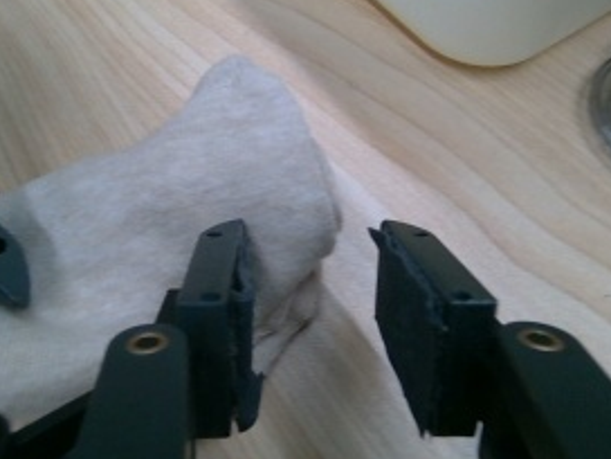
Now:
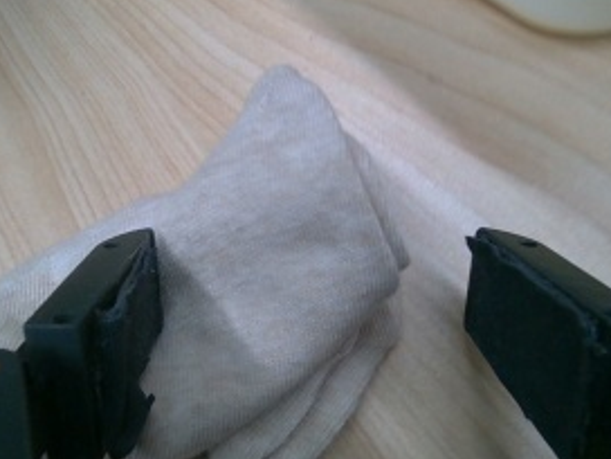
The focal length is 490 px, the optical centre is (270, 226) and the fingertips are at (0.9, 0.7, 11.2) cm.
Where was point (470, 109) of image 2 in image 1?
[380, 114]
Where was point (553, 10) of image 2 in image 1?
[453, 42]
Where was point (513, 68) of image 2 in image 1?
[417, 85]
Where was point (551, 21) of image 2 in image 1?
[450, 51]
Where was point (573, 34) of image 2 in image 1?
[467, 65]
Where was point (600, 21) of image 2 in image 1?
[488, 57]
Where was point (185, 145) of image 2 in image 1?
[116, 113]
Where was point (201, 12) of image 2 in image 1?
out of view
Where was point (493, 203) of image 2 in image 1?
[394, 195]
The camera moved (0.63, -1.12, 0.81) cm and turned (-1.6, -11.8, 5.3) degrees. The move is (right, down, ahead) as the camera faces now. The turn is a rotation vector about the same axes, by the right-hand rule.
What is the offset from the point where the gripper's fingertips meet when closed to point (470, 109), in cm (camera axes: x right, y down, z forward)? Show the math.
In image 1: (380, 114)
Lens distortion: small
With the camera's turn undone = (380, 114) rotated by (1.6, 11.8, -5.3) degrees = (481, 76)
Parallax in y = 76 - 109 = -33 px
Pixels from centre = 76 - 226 = -150 px
Depth = (focal length · move down - pixels from centre · move ahead) / parallax = (490 · (-1.12) - (-150) · 0.81) / (-33) = (-548.8 - (-121.5)) / (-33) = -427.3 / (-33) = 12.9 cm
Right of the camera = (x - centre x) · depth / focal length = (470 - 270) · 12.9 / 490 = 5.3 cm
Down from the camera = (y - centre y) · depth / focal length = (109 - 226) · 12.9 / 490 = -3.1 cm
Offset = (right, down, depth) - fingertips = (5.3, -3.1, 12.9) - (0.9, 0.7, 11.2) = (4.4, -3.8, 1.7) cm
Between the fingers? no
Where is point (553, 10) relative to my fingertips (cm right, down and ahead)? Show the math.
In image 1: (453, 42)
Lens distortion: small
With the camera's turn undone = (453, 42) rotated by (1.6, 11.8, -5.3) degrees = (561, -17)
Parallax in y = -17 - 10 = -27 px
Pixels from centre = -17 - 226 = -243 px
Depth = (focal length · move down - pixels from centre · move ahead) / parallax = (490 · (-1.12) - (-243) · 0.81) / (-27) = (-548.8 - (-196.83)) / (-27) = -351.97 / (-27) = 13.0 cm
Right of the camera = (x - centre x) · depth / focal length = (553 - 270) · 13.0 / 490 = 7.5 cm
Down from the camera = (y - centre y) · depth / focal length = (10 - 226) · 13.0 / 490 = -5.7 cm
Offset = (right, down, depth) - fingertips = (7.5, -5.7, 13.0) - (0.9, 0.7, 11.2) = (6.6, -6.4, 1.8) cm
Between the fingers? no
